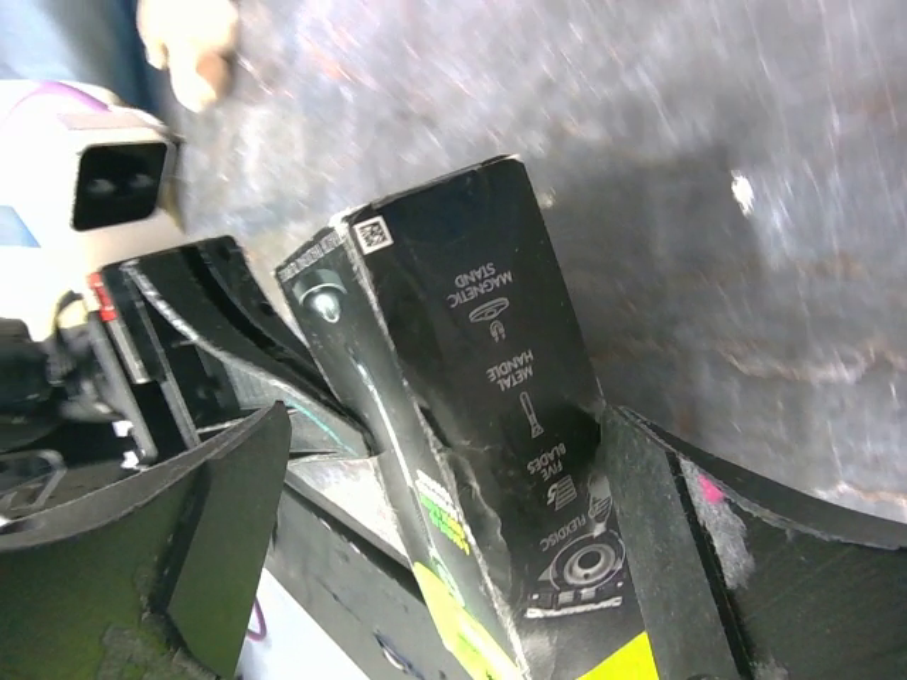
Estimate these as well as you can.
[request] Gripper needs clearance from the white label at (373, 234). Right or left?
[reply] right
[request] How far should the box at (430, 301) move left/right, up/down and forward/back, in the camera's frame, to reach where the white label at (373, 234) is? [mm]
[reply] left 13 millimeters, up 15 millimeters, back 7 millimeters
